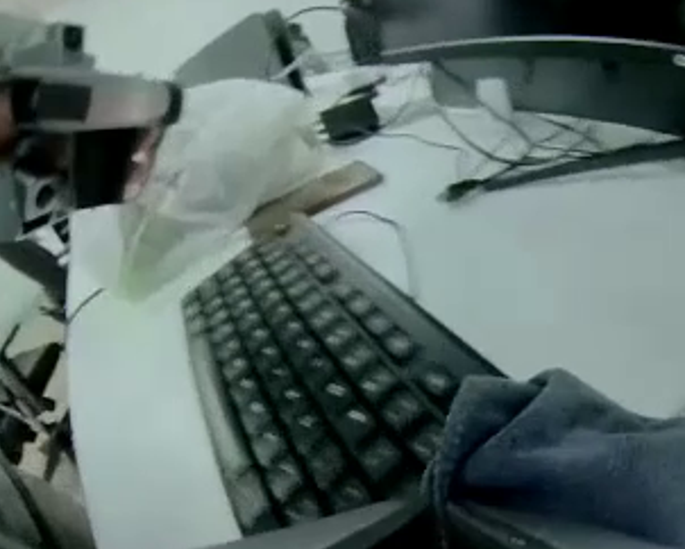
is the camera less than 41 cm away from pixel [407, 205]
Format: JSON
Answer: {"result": true}
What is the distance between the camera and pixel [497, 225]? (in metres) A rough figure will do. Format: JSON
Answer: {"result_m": 0.24}
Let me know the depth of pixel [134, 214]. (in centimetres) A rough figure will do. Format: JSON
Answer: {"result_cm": 37}
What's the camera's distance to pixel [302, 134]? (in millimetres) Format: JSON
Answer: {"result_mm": 440}
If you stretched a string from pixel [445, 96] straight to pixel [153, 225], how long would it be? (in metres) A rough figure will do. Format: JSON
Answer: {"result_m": 0.42}
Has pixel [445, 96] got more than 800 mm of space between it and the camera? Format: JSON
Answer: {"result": false}
